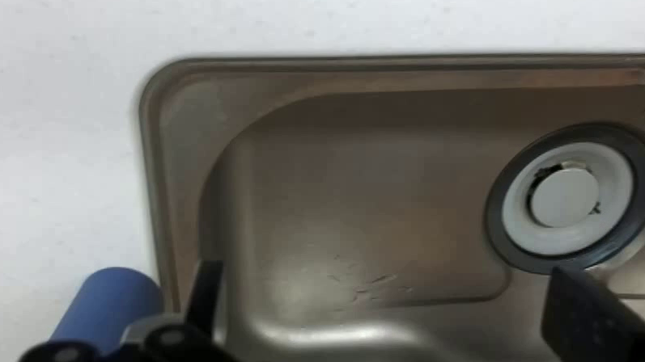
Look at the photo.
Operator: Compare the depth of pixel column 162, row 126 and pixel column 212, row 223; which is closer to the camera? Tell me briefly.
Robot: Pixel column 162, row 126 is in front.
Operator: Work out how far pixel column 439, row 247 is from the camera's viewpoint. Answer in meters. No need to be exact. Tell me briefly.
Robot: I'd say 0.67 m.
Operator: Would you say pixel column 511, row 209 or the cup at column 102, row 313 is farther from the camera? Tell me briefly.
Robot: I think pixel column 511, row 209.
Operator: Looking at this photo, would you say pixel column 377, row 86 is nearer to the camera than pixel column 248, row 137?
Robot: yes
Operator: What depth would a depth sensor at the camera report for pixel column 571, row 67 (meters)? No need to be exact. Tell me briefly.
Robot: About 0.38 m.
